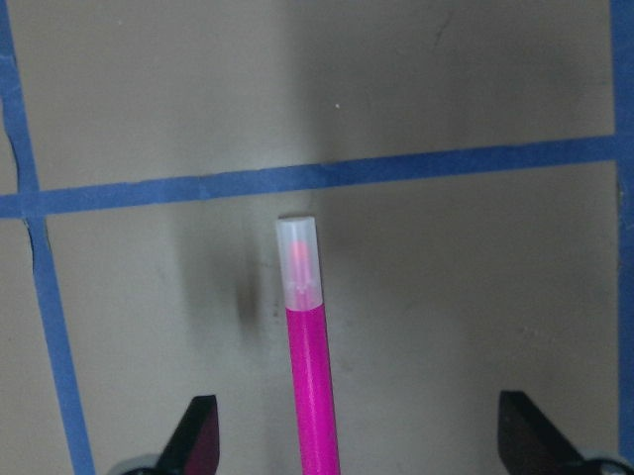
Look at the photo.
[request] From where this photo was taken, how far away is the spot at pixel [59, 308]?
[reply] Around 7.7 inches
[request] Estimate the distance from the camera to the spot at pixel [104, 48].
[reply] Around 7.0 inches
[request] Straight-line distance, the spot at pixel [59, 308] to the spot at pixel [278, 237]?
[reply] Around 3.9 inches
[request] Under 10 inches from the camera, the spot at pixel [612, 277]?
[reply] Yes
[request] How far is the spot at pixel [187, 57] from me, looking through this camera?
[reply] Around 7.0 inches
